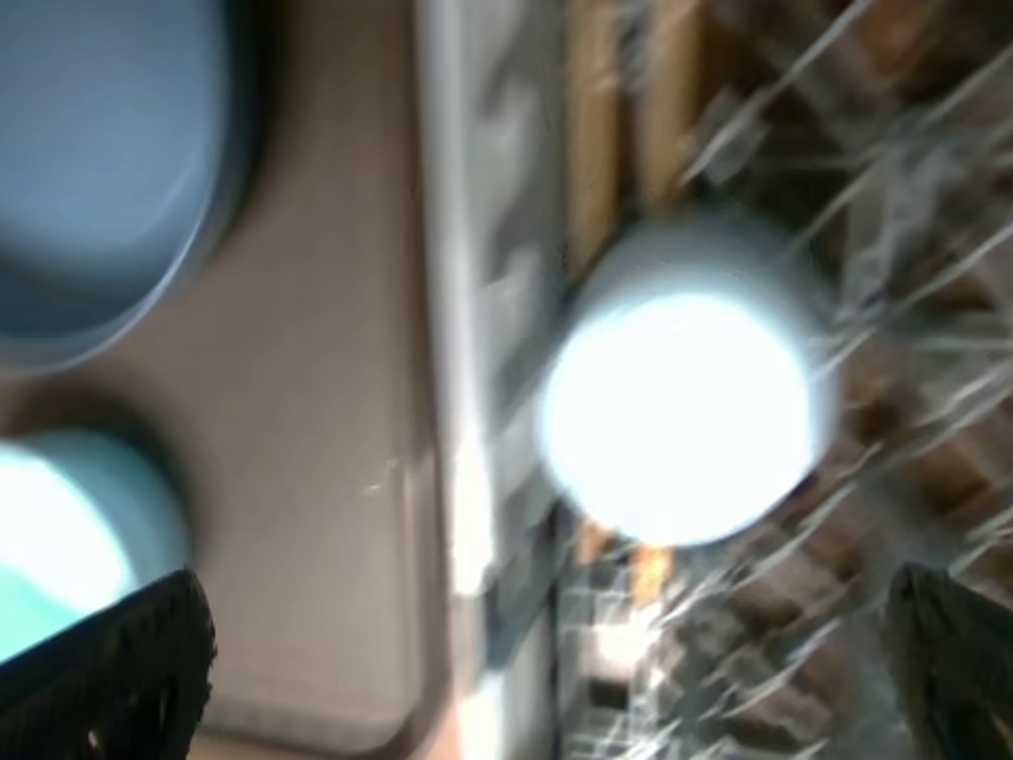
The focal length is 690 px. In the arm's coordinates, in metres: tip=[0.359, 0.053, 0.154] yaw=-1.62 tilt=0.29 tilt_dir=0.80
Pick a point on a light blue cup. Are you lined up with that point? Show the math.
Light blue cup: pixel (34, 526)
Where the gripper would land: (590, 476)
Gap right in the image ≈ -0.286 m
Gap up in the image ≈ -0.095 m
Image right, in the arm's axes = (cos(yaw), sin(yaw)) = (cos(-1.62), sin(-1.62)) = (-0.049, -0.999)
Image up, in the arm's axes = (-sin(yaw), cos(yaw)) = (0.999, -0.049)
Move = gap right × image right + gap up × image up = -0.286 × (-0.049, -0.999) + (-0.095) × (0.999, -0.049) = (-0.081, 0.290) m
Target = tip + move = (0.359, 0.053) + (-0.081, 0.290) = (0.278, 0.343) m
Length of the move = √((-0.081)² + 0.290²) = 0.301 m
Lined up (within 0.02 m)? 0.301 ≥ 0.02, so no
